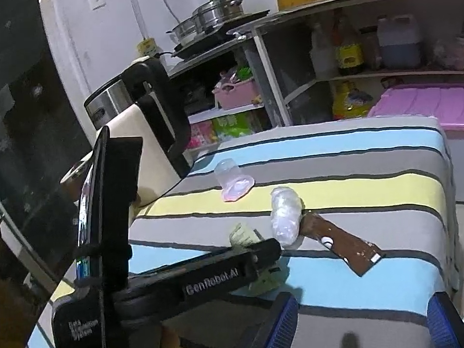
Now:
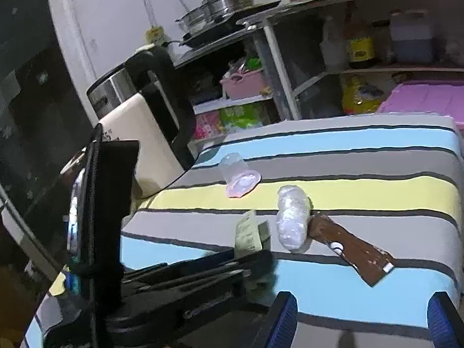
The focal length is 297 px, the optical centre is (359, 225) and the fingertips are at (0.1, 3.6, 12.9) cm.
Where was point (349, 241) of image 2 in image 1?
[339, 235]
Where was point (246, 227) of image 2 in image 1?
[241, 234]
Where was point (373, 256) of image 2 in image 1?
[361, 248]
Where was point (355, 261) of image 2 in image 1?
[345, 254]
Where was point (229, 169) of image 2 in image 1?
[224, 175]
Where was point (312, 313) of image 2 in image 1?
[305, 303]
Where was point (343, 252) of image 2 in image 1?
[333, 246]
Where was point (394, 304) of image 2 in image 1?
[382, 290]
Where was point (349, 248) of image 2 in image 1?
[339, 242]
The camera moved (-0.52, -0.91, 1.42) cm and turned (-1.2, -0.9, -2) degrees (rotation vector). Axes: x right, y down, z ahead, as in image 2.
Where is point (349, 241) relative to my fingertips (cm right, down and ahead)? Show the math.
Same point in image 1: (339, 235)
Lens distortion: small
Without the rotation = (339, 235) rotated by (1.2, 0.9, 2) degrees = (343, 228)
Shift in y = 228 − 241 = -13 px
Pixels from centre = 228 − 225 = 3 px
Depth = (focal length × move down − pixels from centre × move ahead) / shift = (297 × (-0.91) − 3 × 1.42) / (-13) = (-270.27 − 4.26) / (-13) = -274.53 / (-13) = 21.1 cm
Right of the camera = (x − centre x) × depth / focal length = (349 − 359) × 21.1 / 297 = -0.7 cm
Down from the camera = (y − centre y) × depth / focal length = (241 − 225) × 21.1 / 297 = 1.1 cm
From the fingertips = (right, down, depth) − fingertips = (-0.7, 1.1, 21.1) − (0.1, 3.6, 12.9) = (-0.8, -2.5, 8.2) cm
Between the fingers? no
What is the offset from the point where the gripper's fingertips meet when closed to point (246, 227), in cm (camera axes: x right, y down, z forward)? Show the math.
Same point in image 1: (241, 234)
Lens distortion: small
Without the rotation = (241, 234) rotated by (1.2, 0.9, 2) degrees = (246, 224)
Shift in y = 224 − 227 = -3 px, too small to triangulate
Estimated depth ≈ 24.7 cm
Right of the camera ≈ -10.0 cm
Down from the camera ≈ 0.2 cm
From the fingertips = (right, down, depth) − fingertips = (-10.0, 0.2, 24.7) − (0.1, 3.6, 12.9) = (-10.1, -3.4, 11.8) cm
Between the fingers? no
